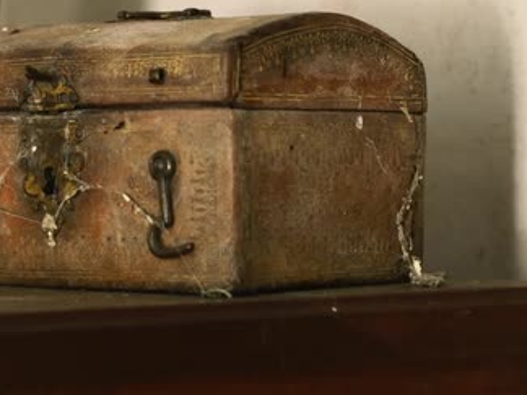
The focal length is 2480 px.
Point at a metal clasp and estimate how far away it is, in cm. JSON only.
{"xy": [168, 218], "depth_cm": 146.2}
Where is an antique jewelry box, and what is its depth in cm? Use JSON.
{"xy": [166, 156], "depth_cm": 146.6}
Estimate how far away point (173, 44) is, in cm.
146.7
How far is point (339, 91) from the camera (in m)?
1.509
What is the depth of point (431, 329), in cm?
147.0
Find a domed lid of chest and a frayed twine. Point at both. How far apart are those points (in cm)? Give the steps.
Domed lid of chest: at (171, 64), depth ≈ 146.2 cm
Frayed twine: at (409, 241), depth ≈ 155.8 cm
Difference across the image ≈ 18.4 cm
Depth difference = 155.8 − 146.2 = 9.6 cm
Straight-line distance = √(difference across the image² + depth difference²) = √(18.4² + 9.6²) = 20.8 cm
